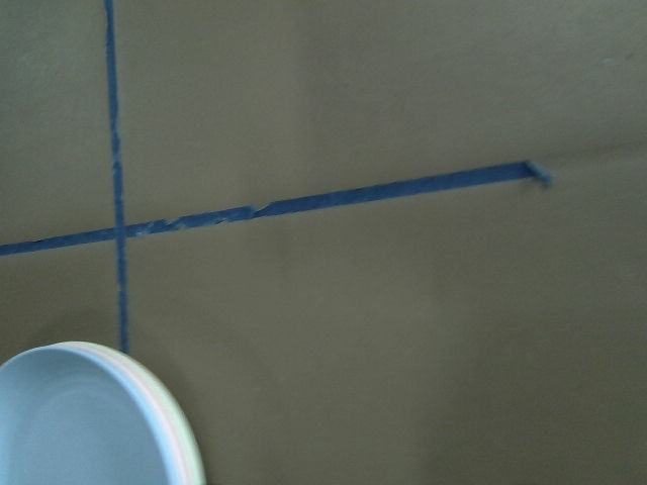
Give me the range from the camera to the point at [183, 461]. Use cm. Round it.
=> Roughly 30 cm
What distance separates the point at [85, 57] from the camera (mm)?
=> Roughly 401 mm
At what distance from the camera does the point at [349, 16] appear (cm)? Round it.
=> Roughly 31 cm
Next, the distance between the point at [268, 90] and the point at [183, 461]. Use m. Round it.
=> Roughly 0.25 m
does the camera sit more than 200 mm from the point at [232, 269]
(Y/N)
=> Y
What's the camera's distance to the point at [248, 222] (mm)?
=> Roughly 334 mm
